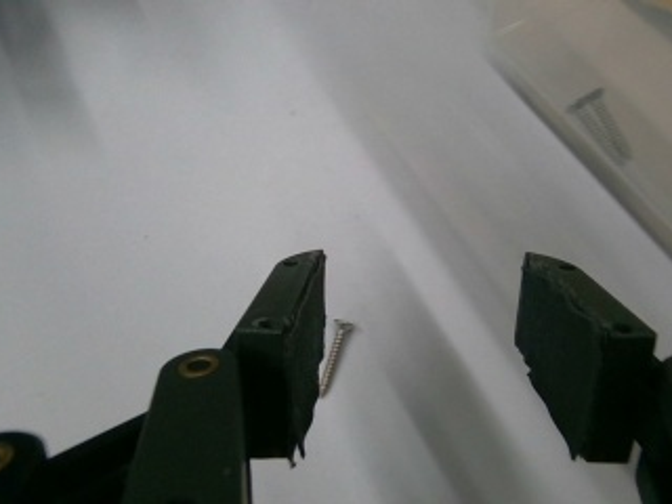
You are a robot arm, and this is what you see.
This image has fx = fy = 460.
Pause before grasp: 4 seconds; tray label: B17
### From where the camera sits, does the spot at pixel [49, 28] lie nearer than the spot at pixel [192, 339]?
no

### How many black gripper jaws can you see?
I can see two black gripper jaws.

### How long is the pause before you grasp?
4 seconds

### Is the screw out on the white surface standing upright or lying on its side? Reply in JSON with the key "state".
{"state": "lying on its side"}

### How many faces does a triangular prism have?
A triangular prism has five faces.

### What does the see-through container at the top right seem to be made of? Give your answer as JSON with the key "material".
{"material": "plastic"}

